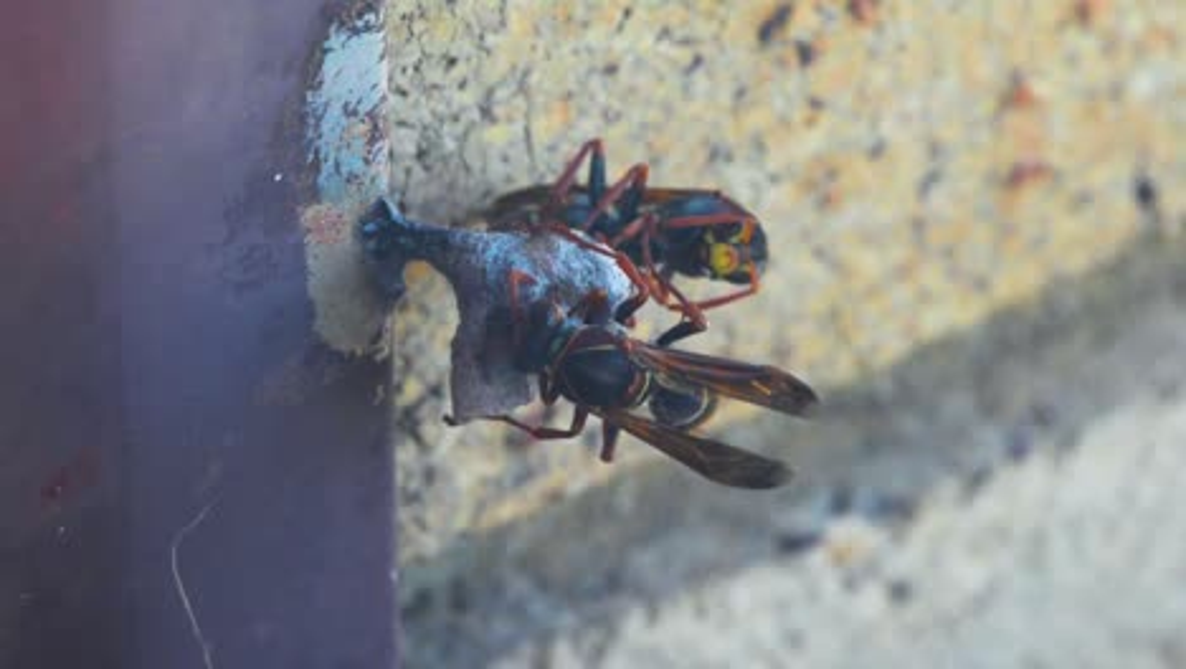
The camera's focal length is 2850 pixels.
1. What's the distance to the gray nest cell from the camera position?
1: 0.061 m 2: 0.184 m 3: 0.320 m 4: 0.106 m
2
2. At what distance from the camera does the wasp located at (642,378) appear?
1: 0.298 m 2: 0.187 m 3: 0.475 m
2
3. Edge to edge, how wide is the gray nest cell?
0.012 m.
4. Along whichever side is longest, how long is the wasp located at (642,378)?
0.020 m.
